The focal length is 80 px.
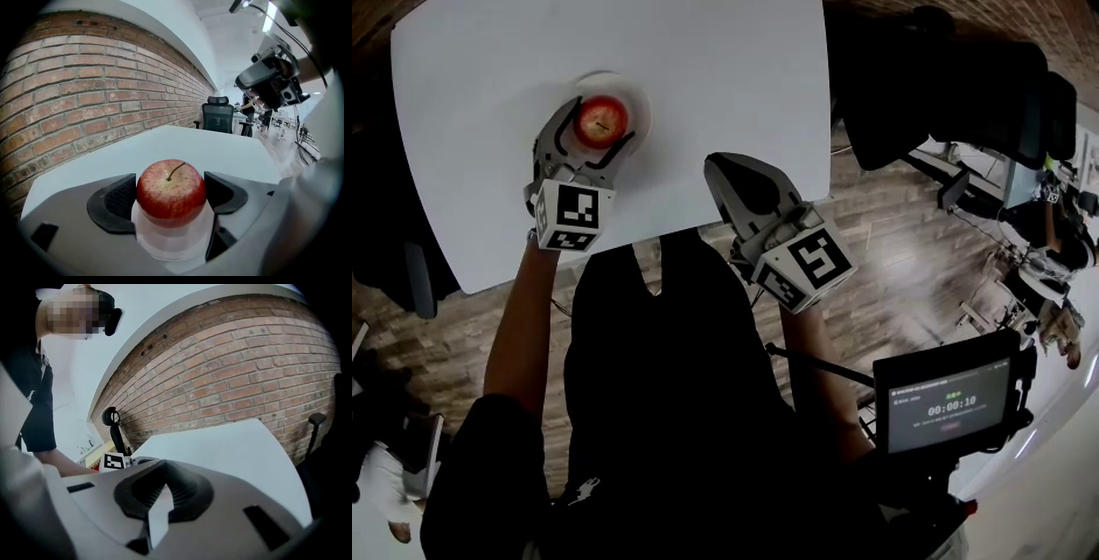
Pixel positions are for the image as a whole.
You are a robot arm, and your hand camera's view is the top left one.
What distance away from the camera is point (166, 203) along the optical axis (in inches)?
2.44

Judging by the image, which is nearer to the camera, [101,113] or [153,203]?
[153,203]

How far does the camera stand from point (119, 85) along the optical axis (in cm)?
30.4

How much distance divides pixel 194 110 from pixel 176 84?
0.535 metres

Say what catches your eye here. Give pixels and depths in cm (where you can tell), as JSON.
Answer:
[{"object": "apple", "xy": [171, 189], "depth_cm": 7.1}, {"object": "brick wall", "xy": [80, 91]}, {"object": "plate", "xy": [172, 242]}]

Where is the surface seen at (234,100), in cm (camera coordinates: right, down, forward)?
(277.9, -161.3, 288.1)

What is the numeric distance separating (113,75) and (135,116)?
0.755ft

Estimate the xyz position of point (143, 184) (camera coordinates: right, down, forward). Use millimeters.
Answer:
(-30, 50, 77)

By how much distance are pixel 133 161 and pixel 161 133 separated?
23.9 cm

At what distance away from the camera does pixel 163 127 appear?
0.542 meters

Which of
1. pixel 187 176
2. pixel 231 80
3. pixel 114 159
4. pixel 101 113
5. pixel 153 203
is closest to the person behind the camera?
pixel 153 203

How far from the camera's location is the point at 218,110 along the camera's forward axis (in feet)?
3.734

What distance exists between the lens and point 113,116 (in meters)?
0.315

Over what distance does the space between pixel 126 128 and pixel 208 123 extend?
3.682 feet

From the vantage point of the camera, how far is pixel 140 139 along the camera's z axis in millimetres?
377

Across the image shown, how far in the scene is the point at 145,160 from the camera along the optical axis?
0.232 metres

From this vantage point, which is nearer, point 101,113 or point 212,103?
point 101,113

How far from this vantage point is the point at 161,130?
49.6 cm
